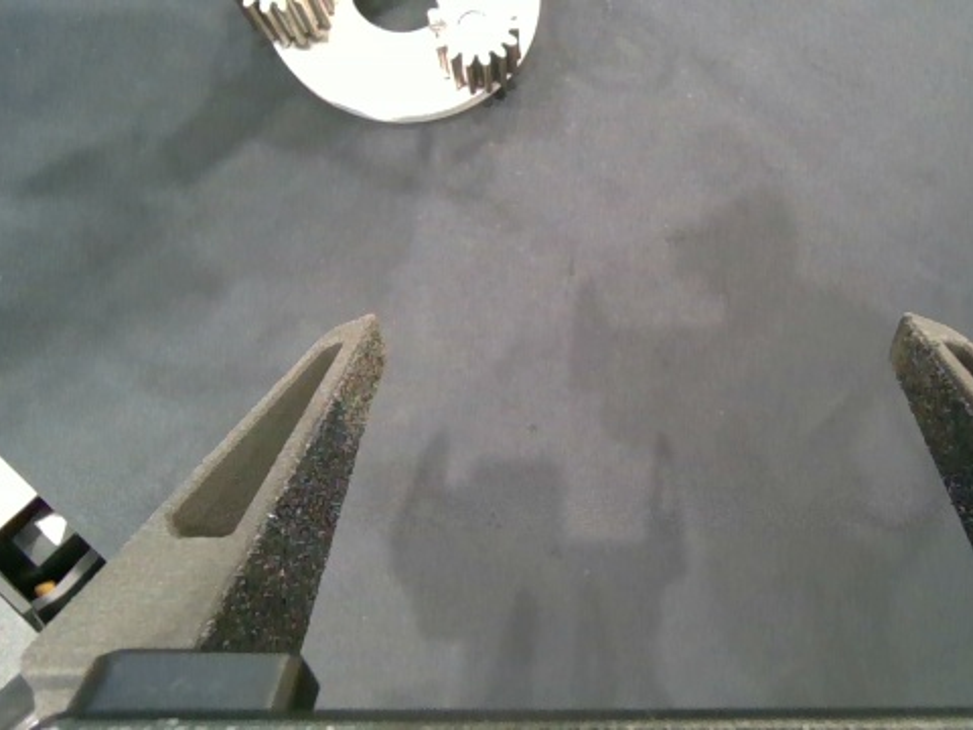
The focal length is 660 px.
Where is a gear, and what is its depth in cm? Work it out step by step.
Location: (467, 37)
Edge pixels: (438, 46), (519, 46)
Apparent span = 519 - 438 = 81 px
Actual span: about 3.8 cm
Distance from the camera = focal length * actual span / apparent span = 660 * 3.8 / 81 = 31.0 cm
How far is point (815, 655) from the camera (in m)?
0.307
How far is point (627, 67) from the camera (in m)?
0.339
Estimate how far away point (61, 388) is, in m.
0.298
